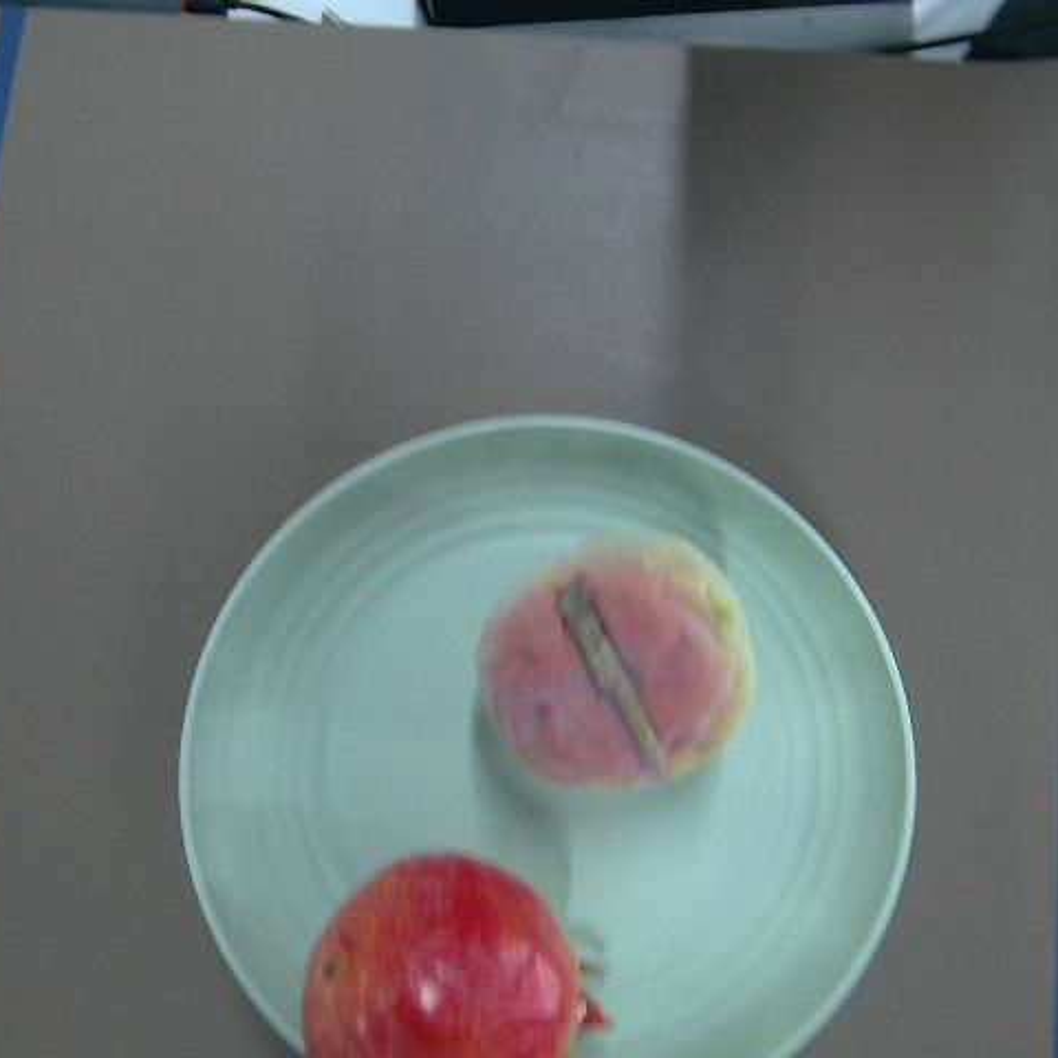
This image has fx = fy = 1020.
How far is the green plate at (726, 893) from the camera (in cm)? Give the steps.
Actual size: about 22.7 cm
Edges: (184, 737), (909, 737)
Size in pixels = 909 - 184 = 725 px
Distance from the camera = focal length * actual size / size in pixels = 1020 * 22.7 / 725 = 31.9 cm
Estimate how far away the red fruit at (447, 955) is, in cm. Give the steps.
Actual size: about 7.3 cm
Edges: (311, 955), (576, 955)
Size in pixels = 576 - 311 = 265 px
Distance from the camera = focal length * actual size / size in pixels = 1020 * 7.3 / 265 = 28.1 cm
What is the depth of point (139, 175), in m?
0.366
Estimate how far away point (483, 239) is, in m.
0.361
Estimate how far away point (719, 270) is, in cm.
35.8
